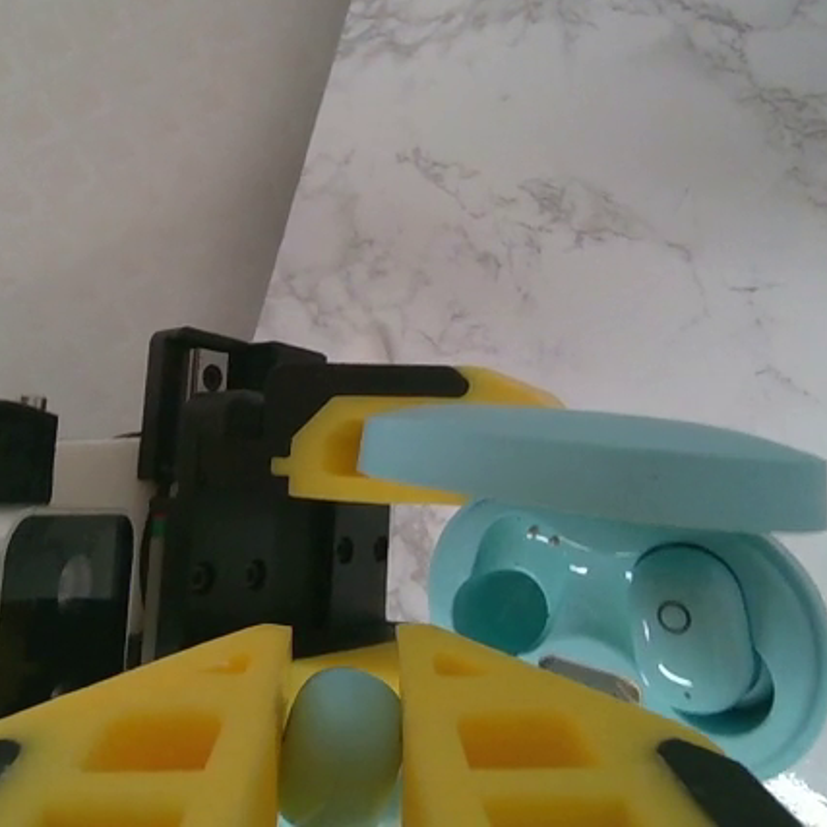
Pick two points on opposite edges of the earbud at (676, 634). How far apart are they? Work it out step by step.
Real span ≈ 1.6 cm
Opposite edges: (634, 648), (746, 612)
Span in pixels = √((746 - 634)² + (648 - 612)²) = 118 px
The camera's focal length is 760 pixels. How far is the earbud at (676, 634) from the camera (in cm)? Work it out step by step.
Depth = focal length · real span / span in pixels = 760 · 1.6 / 118 = 10.3 cm
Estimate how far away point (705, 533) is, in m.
0.104
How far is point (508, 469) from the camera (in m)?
0.084
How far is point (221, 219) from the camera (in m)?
0.752
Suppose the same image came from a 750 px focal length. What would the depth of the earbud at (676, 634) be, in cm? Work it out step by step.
Depth = focal length · real span / span in pixels = 750 · 1.6 / 118 = 10.2 cm
